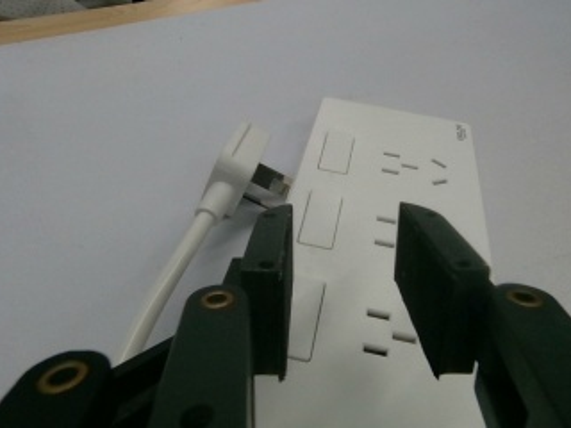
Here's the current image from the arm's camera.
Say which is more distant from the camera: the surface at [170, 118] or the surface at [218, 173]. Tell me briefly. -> That's the surface at [170, 118].
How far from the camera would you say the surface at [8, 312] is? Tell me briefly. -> It's about 0.151 metres away.
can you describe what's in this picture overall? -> a white power strip with several sockets and big rectangular switches lies on a pale surface, with a white plug and cord to its left. two dark gripper fingers reach in from the bottom of the view, over the strip. a wood-coloured edge shows at the top left.
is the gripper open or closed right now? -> it's open
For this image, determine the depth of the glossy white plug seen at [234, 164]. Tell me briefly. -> Its depth is about 0.163 metres.
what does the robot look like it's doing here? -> it seems to be working with a power strip and a plug, maybe to plug it in.
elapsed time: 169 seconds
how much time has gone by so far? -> 169 seconds
